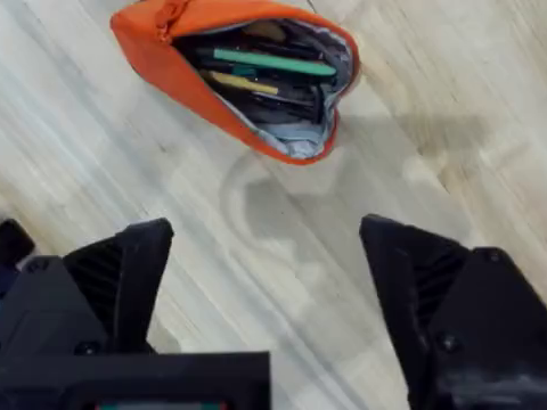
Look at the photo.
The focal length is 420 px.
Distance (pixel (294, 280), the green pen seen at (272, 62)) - 235 mm
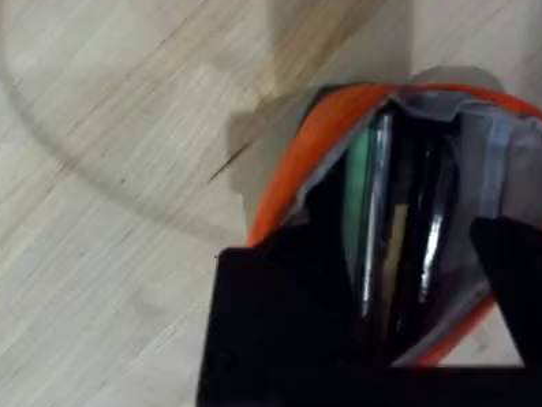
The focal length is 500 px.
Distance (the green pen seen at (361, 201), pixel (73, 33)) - 162 mm
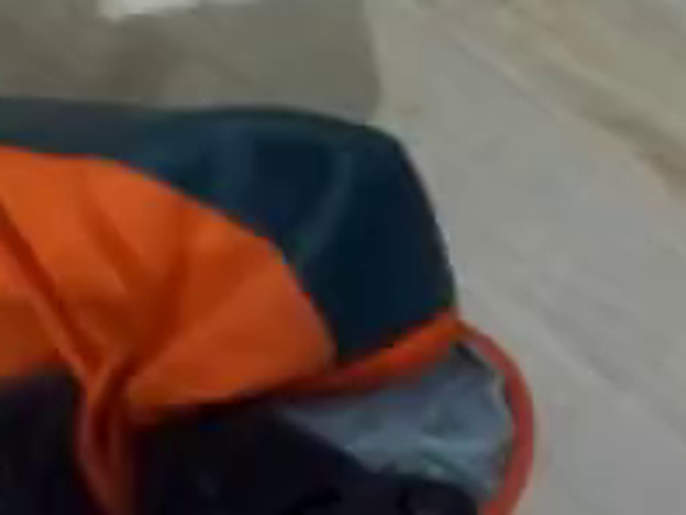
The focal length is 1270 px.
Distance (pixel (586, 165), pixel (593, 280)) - 30 mm
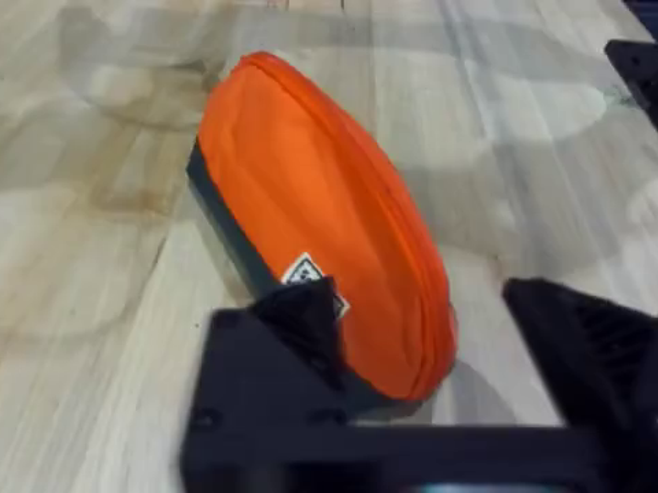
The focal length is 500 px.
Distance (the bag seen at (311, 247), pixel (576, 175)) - 257 mm
